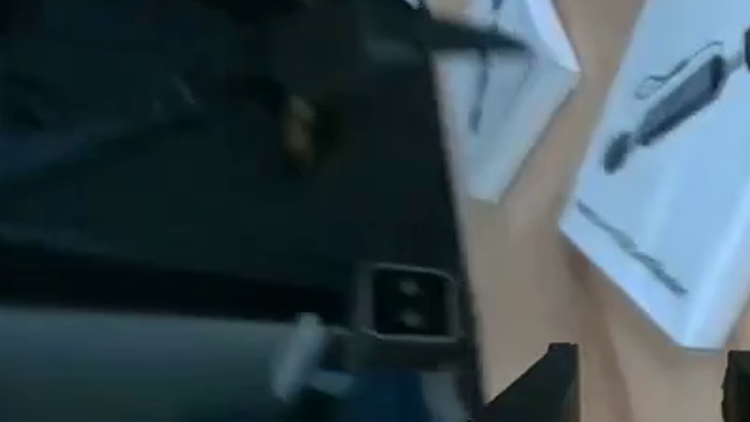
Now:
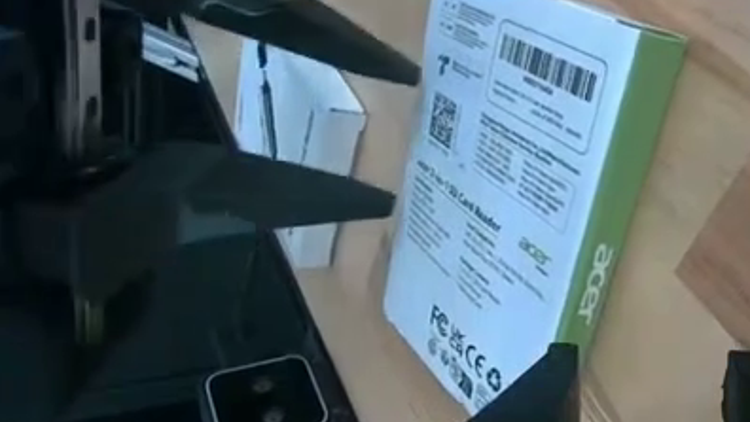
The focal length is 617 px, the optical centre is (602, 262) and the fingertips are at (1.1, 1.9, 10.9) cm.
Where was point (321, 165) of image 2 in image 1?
[514, 128]
